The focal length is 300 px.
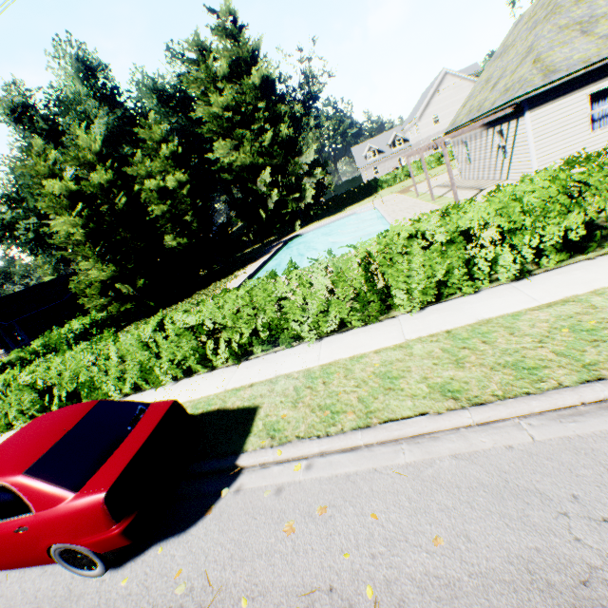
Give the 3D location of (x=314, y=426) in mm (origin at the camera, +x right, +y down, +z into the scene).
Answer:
(163, 1816, 4523)

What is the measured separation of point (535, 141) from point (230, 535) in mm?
16914

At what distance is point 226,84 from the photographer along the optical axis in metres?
32.9

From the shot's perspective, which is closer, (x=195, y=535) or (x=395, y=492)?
(x=395, y=492)

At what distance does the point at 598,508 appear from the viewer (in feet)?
8.13

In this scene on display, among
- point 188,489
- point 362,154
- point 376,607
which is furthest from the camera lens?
point 362,154

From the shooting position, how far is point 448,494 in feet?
9.95

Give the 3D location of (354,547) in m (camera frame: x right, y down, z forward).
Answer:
(0.49, 2.35, 2.93)

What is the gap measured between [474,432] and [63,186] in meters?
24.2

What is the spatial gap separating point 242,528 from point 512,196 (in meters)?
6.81

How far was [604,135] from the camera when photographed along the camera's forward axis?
1233cm

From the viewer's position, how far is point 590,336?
13.1ft

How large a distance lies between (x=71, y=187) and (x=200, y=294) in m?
9.95

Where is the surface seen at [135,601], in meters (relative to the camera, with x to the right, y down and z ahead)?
(-1.83, 3.23, 3.30)

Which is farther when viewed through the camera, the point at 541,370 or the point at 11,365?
the point at 11,365

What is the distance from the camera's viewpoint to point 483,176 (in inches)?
723

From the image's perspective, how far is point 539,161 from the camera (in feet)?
42.5

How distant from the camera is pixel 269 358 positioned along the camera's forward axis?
287 inches

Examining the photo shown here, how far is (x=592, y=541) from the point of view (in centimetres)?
232

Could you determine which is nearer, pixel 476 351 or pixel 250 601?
pixel 250 601

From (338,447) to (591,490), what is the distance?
8.21 ft

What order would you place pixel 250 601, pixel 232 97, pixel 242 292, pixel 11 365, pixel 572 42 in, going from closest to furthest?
1. pixel 250 601
2. pixel 242 292
3. pixel 572 42
4. pixel 11 365
5. pixel 232 97

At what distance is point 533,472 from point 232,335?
6164 mm
